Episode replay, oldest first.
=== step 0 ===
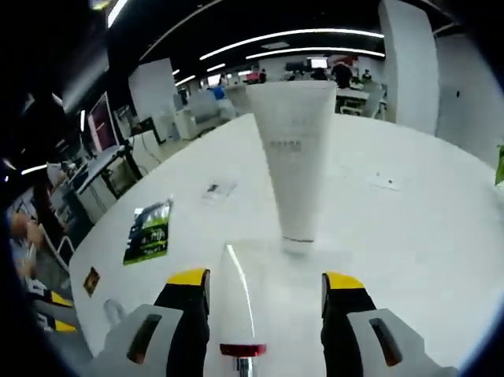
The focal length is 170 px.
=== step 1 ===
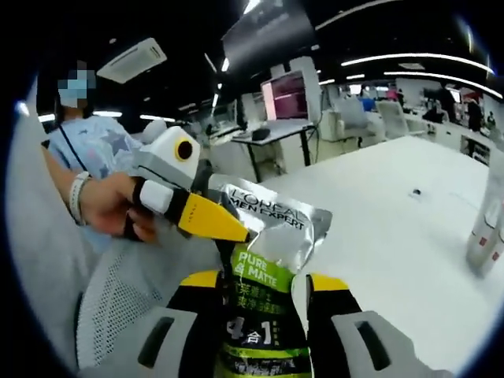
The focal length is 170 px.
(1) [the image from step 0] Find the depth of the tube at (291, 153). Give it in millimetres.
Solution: 112
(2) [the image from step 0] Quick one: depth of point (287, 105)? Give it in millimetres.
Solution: 94
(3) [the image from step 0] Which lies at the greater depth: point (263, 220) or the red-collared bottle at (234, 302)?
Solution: point (263, 220)
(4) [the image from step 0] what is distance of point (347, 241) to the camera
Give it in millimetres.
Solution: 198
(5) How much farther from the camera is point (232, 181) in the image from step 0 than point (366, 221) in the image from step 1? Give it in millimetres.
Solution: 77
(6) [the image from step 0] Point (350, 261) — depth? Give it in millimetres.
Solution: 175
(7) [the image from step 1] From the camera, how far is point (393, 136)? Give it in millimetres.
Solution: 1377
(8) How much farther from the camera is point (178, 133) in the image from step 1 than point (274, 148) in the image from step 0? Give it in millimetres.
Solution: 47
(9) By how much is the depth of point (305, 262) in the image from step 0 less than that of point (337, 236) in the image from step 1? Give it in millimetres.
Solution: 79
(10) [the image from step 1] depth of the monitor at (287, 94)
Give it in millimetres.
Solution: 627
